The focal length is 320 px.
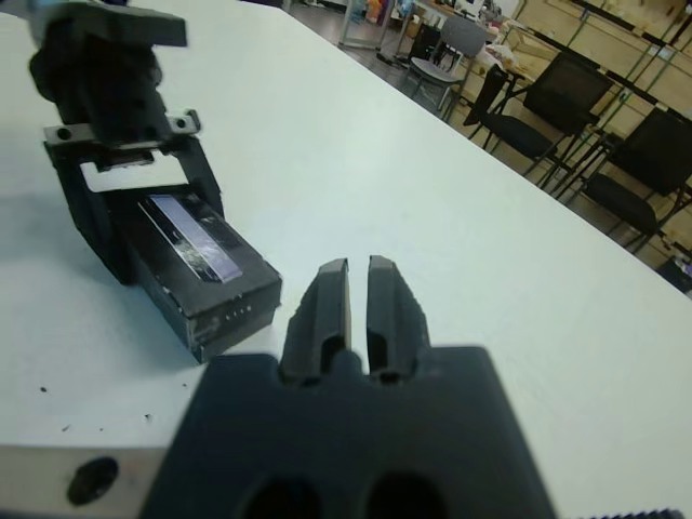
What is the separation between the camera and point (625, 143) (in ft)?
6.230

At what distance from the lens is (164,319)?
0.184 meters

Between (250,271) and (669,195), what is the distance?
2.622 metres

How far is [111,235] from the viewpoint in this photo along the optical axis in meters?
0.180

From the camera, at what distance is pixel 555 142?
2.173 m

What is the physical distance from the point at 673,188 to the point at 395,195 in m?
2.334

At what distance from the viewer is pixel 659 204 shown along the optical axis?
1.942m

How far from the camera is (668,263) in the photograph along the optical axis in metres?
1.952

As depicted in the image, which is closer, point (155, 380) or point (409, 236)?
point (155, 380)

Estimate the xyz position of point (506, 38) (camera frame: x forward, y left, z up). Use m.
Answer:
(2.461, -1.161, 1.857)

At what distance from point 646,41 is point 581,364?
105.55 inches

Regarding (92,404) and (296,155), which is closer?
(92,404)

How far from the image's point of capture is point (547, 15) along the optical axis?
2232 millimetres

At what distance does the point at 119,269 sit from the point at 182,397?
8.5cm

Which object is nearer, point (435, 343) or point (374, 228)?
point (435, 343)

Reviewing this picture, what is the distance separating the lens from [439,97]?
266.9cm

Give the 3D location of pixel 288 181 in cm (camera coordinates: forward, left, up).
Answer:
(32.0, 6.9, 9.6)

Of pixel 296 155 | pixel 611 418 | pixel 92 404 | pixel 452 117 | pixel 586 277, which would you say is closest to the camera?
pixel 92 404

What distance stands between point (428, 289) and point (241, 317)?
167mm

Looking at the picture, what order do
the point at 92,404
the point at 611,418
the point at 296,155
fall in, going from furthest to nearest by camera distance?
1. the point at 296,155
2. the point at 611,418
3. the point at 92,404

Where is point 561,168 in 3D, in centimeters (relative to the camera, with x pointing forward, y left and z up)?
(221.6, -141.9, 75.9)

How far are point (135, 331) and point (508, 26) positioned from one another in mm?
3282

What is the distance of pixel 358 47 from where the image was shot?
3.575 m
